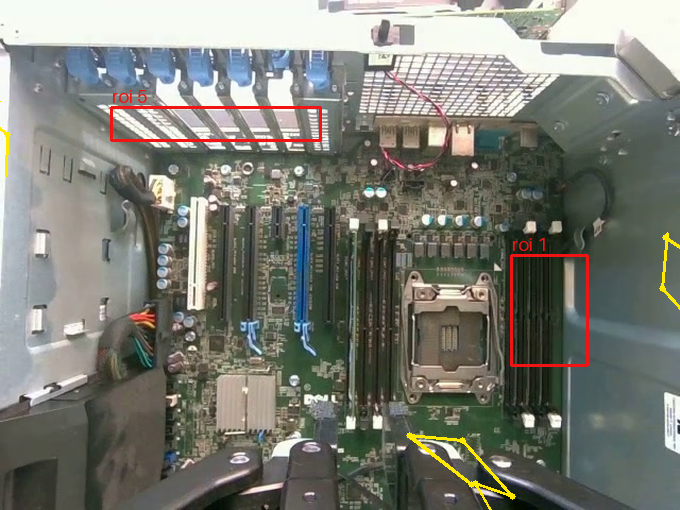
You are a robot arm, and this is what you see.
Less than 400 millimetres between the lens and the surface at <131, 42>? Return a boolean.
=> True
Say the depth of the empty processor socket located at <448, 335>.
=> It's about 331 millimetres away.
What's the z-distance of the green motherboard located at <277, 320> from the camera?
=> 332 millimetres from the camera.
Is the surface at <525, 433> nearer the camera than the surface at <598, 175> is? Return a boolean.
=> False
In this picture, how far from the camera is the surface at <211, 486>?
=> I'd say 85 millimetres.
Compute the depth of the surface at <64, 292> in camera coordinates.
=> I'd estimate 232 millimetres.
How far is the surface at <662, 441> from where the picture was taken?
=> The surface at <662, 441> sits about 234 millimetres away.
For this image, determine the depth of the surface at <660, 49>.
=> Roughly 192 millimetres.
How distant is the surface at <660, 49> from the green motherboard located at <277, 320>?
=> Somewhere around 283 millimetres.
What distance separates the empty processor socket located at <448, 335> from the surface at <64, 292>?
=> ~263 millimetres
